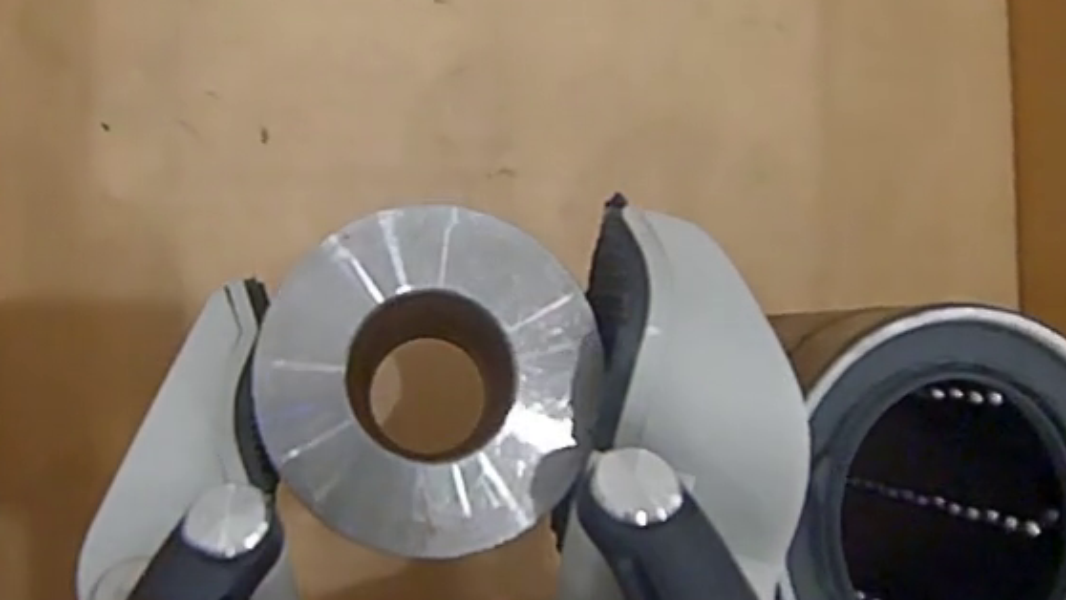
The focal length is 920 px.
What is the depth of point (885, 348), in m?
0.106
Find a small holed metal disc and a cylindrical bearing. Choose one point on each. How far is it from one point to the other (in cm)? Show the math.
Small holed metal disc: at (457, 278), depth: about 10.8 cm
Cylindrical bearing: at (965, 564), depth: about 11.6 cm
Difference across the image: about 7.6 cm
Depth difference = 11.6 - 10.8 = 0.8 cm
Total distance = sqrt(difference across the image^2 + depth difference^2) = sqrt(7.6^2 + 0.8^2) = 7.6 cm
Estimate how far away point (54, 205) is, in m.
0.163
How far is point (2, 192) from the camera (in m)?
0.161
